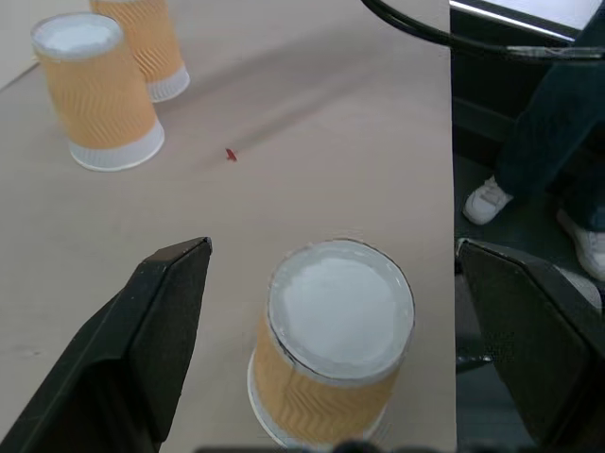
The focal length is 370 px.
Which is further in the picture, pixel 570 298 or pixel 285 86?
pixel 285 86

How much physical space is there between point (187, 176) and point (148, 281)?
0.722 feet

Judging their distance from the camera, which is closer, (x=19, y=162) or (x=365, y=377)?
(x=365, y=377)

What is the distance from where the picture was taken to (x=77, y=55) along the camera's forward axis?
21.6 centimetres

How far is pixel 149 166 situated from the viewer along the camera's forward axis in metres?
0.281

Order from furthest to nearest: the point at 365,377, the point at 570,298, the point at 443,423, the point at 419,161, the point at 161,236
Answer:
the point at 419,161 → the point at 161,236 → the point at 443,423 → the point at 365,377 → the point at 570,298

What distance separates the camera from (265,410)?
0.535ft

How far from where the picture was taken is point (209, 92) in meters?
0.346

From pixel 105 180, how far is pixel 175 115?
88mm

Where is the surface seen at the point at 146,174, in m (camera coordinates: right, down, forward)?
(-0.116, -0.040, 0.276)

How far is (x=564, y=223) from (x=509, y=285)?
1301 mm

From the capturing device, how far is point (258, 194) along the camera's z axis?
27.0 cm

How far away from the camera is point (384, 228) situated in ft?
0.846

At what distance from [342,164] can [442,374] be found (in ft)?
0.551

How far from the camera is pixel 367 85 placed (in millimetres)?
367

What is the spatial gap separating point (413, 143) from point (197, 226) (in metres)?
0.192

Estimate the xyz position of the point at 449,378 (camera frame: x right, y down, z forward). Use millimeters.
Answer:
(77, 79, 193)

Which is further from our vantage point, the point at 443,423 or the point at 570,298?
the point at 443,423

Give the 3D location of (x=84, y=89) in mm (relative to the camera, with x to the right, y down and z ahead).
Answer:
(-135, -86, 228)

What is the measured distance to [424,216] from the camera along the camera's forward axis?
0.267 meters

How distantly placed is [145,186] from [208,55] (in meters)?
0.190

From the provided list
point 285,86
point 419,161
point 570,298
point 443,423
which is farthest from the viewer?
point 285,86

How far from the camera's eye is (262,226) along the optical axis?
25.2cm
